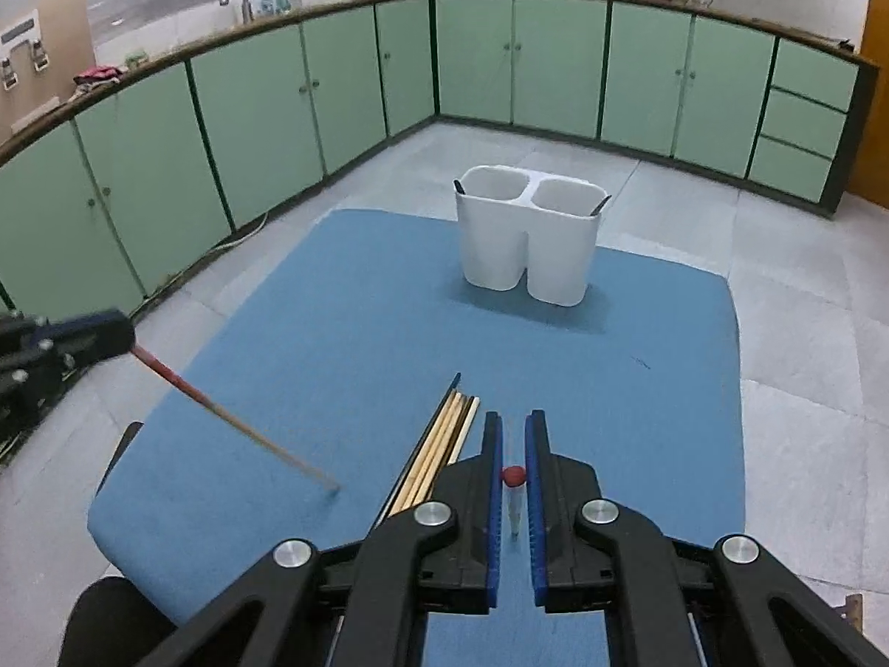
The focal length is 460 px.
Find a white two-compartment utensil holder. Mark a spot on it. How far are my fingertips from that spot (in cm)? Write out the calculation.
Where the fingertips would meet: at (516, 433), depth ≈ 12.9 cm
White two-compartment utensil holder: at (527, 241), depth ≈ 47.0 cm
Ahead = object depth − fingertip depth = 47.0 − 12.9 = 34.1 cm
Right of the fingertips ≈ 1.4 cm
Down from the fingertips ≈ -10.6 cm
Straight-line distance = √(ahead² + right² + down²) = √(34.1² + 1.4² + (-10.6)²) = 35.7 cm
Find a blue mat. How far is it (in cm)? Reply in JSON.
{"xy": [588, 367], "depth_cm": 43.9}
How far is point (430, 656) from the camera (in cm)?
23.9
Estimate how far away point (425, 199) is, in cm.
172.6
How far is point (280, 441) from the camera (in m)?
0.362
